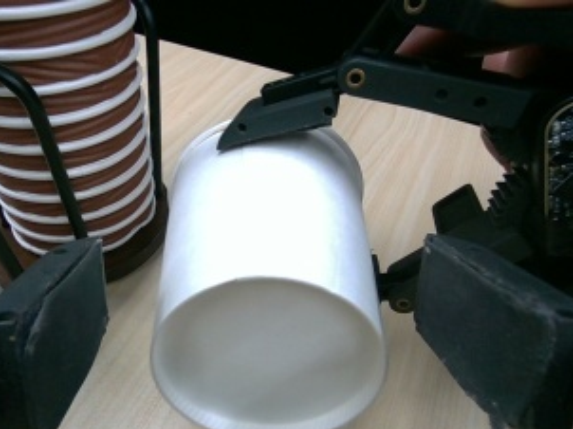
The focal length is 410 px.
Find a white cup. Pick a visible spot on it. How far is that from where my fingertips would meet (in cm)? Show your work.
Where the fingertips would meet: at (264, 255), depth ≈ 11.4 cm
White cup: at (268, 304), depth ≈ 7.9 cm
Ahead = object depth - fingertip depth = 7.9 - 11.4 = -3.5 cm
Right of the fingertips ≈ -0.2 cm
Down from the fingertips ≈ 0.7 cm
Straight-line distance = √(ahead² + right² + down²) = √((-3.5)² + (-0.2)² + 0.7²) = 3.6 cm
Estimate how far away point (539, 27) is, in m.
0.08
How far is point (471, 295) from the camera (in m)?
0.09
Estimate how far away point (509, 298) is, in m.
0.08
